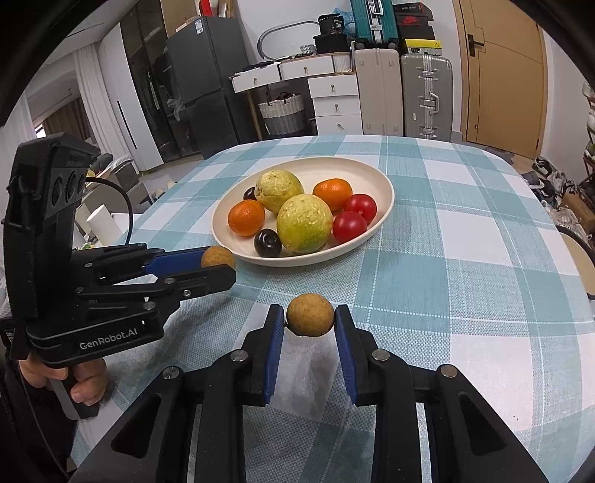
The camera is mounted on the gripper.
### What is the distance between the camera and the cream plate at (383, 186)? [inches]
9.0 in

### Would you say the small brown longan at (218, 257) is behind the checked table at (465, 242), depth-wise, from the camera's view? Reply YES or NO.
NO

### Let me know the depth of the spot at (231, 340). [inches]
6.2 in

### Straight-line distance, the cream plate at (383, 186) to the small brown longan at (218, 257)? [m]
0.181 m

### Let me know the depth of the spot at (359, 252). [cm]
19.7 cm

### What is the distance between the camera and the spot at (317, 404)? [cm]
11.6 cm

